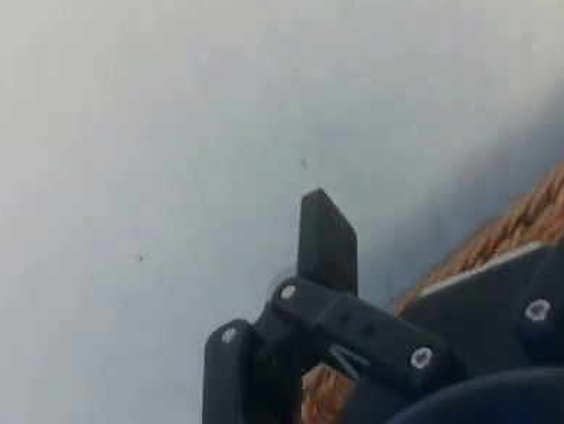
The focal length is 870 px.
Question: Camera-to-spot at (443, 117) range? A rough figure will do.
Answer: 41 centimetres

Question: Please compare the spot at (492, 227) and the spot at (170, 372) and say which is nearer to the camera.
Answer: the spot at (492, 227)

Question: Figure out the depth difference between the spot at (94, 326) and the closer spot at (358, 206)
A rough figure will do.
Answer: 8 centimetres

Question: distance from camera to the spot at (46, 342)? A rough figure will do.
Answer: 54 centimetres

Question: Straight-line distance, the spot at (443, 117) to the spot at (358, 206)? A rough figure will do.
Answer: 7 centimetres

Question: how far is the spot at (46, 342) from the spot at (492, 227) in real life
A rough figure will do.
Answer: 29 centimetres

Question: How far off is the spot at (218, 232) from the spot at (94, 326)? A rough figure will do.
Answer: 11 centimetres

